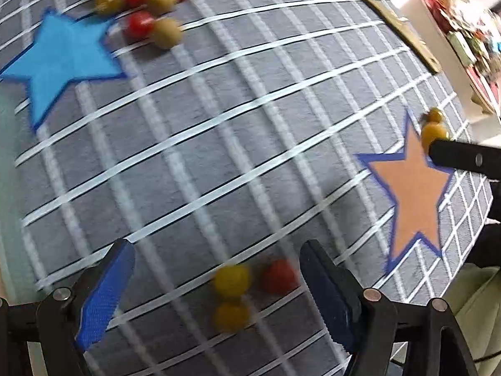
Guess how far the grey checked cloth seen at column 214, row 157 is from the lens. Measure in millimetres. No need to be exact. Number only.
168
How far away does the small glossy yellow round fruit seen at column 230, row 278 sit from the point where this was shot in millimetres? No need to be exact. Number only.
140
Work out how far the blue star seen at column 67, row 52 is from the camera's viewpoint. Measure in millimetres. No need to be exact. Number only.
168
